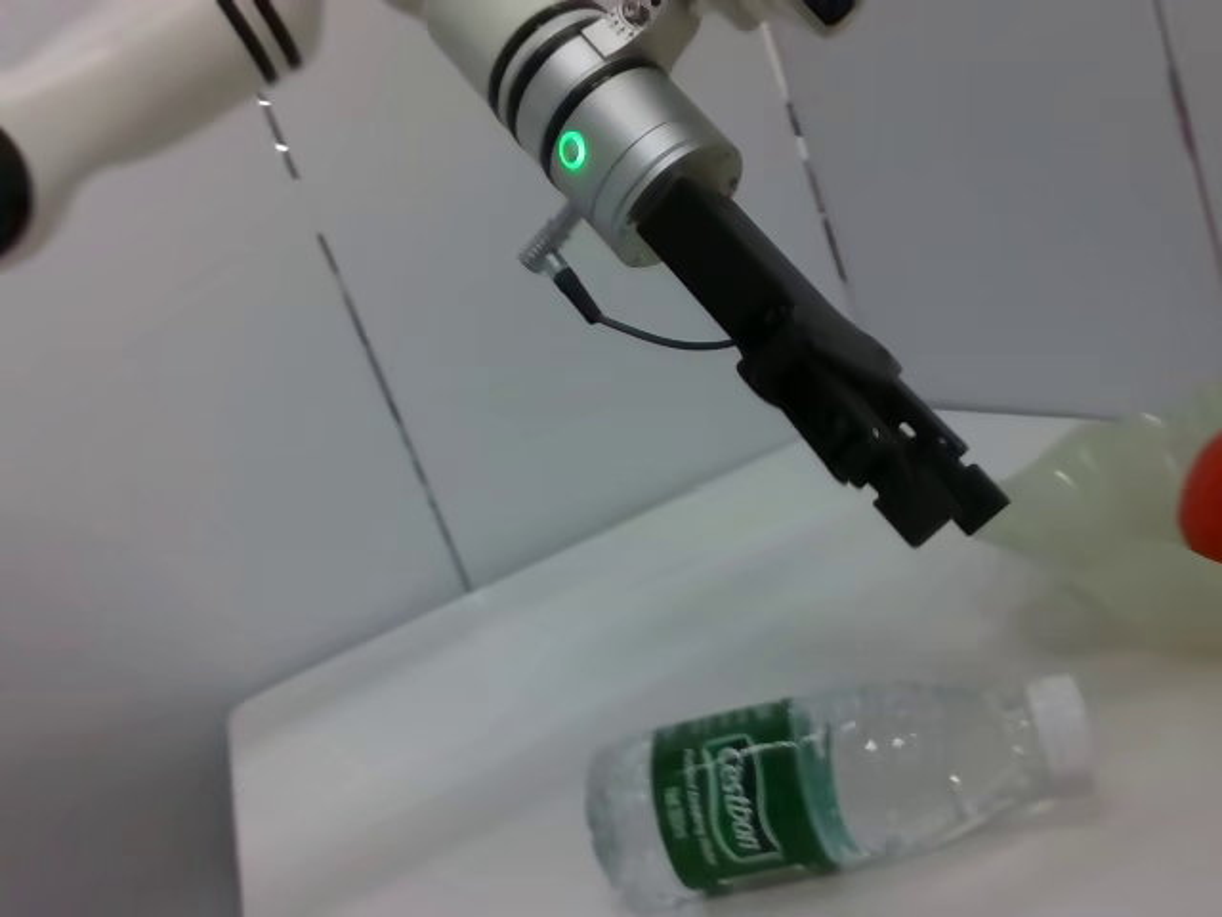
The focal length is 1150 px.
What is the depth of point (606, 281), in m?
0.937
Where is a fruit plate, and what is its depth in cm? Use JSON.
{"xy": [1127, 518], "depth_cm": 55.9}
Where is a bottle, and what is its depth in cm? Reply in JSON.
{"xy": [841, 791], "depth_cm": 39.9}
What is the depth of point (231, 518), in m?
0.867
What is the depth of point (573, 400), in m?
0.943
